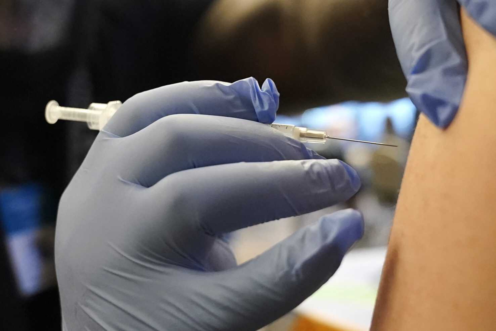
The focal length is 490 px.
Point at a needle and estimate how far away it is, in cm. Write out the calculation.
Pixel: (359, 141)
Edges: (325, 136), (397, 146)
Span in pixels = √((397 − 325)² + (146 − 136)²) = 73 px
Real span ≈ 2.3 cm
Distance from the camera = focal length × real span ÷ span in pixels = 490 × 2.3 ÷ 73 = 15.4 cm
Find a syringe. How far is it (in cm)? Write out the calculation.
Pixel: (109, 110)
Edges: (44, 110), (394, 145)
Span in pixels = √((394 − 44)² + (145 − 110)²) = 352 px
Real span ≈ 13.5 cm
Distance from the camera = focal length × real span ÷ span in pixels = 490 × 13.5 ÷ 352 = 18.8 cm
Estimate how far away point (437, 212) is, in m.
0.12
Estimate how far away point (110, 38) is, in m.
0.25
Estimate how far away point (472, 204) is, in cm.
11.5
